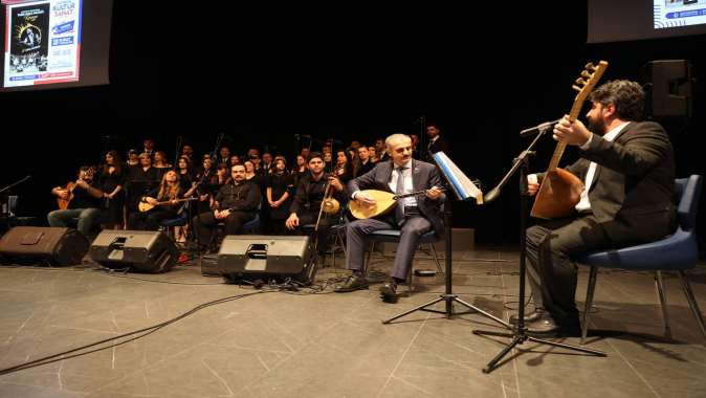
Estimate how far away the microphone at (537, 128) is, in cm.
175.5
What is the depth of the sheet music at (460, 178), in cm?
210.7
